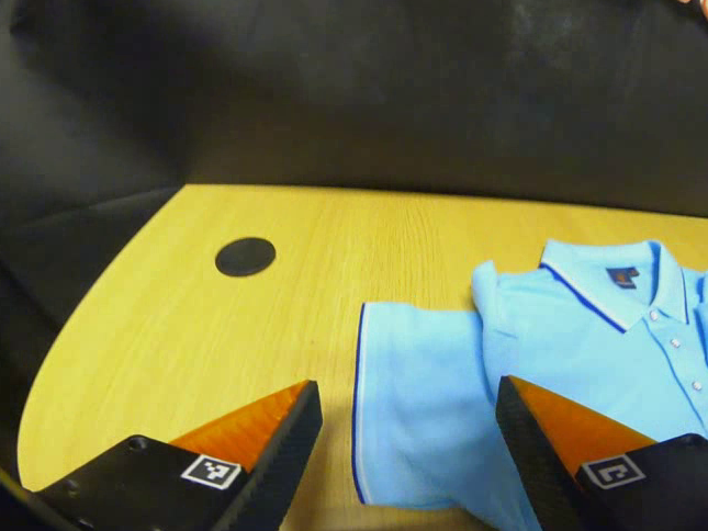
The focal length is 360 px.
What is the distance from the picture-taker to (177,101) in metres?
0.294

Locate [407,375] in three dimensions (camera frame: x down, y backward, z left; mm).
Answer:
(75, -198, -30)

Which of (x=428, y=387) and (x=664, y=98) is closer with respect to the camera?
(x=428, y=387)

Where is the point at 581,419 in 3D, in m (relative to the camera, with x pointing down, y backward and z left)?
(0.065, -0.094, -0.078)

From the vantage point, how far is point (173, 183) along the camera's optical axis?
37.8 centimetres

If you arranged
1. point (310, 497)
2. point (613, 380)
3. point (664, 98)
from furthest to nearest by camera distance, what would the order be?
point (664, 98), point (613, 380), point (310, 497)

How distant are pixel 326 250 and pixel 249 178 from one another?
152 mm

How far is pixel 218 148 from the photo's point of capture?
344 mm

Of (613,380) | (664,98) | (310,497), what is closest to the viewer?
(310,497)

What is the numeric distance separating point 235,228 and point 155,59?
0.733ft

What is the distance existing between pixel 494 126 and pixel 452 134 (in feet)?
0.144

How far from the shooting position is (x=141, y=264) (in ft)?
0.962

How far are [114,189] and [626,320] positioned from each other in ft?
1.861

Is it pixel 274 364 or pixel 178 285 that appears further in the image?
pixel 178 285

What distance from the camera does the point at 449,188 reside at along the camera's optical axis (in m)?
0.368

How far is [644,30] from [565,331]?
0.356 meters

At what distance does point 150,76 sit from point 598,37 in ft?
1.477

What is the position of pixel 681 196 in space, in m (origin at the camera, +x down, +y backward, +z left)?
(-0.105, -0.323, -0.455)

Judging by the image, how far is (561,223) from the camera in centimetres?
34.1

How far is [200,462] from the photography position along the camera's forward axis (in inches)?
3.08

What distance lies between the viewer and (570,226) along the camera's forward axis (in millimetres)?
337

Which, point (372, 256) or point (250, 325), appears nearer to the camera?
point (250, 325)

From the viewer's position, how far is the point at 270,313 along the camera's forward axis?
10.20 inches
